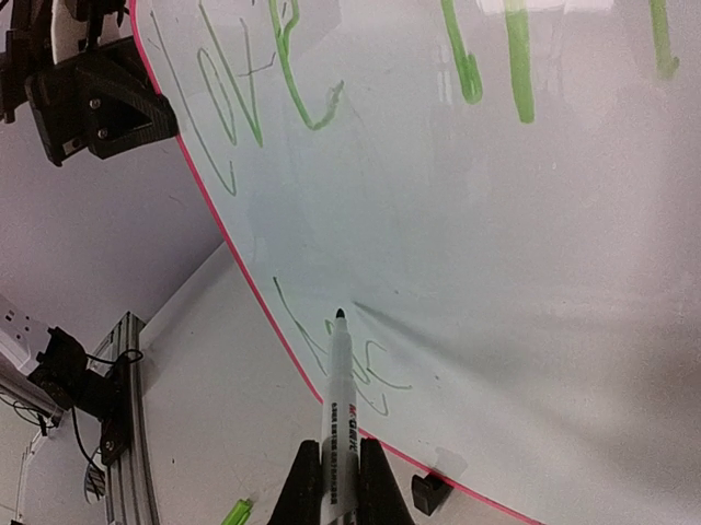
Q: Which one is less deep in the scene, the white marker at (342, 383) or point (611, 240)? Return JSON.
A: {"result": "point (611, 240)"}
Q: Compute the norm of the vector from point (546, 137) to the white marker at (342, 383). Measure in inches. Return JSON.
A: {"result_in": 3.4}
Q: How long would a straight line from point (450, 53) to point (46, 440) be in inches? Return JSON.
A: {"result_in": 37.9}
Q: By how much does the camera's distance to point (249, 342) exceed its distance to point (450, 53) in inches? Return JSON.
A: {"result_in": 13.6}
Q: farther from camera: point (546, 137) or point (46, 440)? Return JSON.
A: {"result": "point (46, 440)"}
